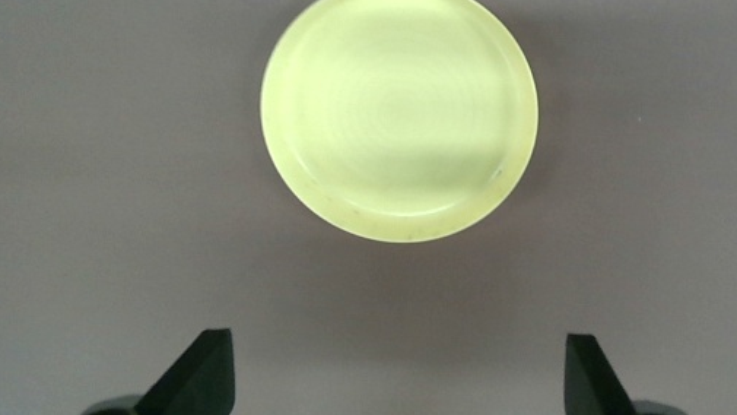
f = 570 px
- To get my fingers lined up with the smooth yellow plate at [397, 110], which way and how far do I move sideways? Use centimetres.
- 1.7cm to the left
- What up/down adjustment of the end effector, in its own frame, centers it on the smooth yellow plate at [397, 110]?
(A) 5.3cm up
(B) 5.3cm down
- (A) 5.3cm up
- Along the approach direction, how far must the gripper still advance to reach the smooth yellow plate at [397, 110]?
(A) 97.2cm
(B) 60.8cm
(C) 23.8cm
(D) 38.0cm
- (C) 23.8cm
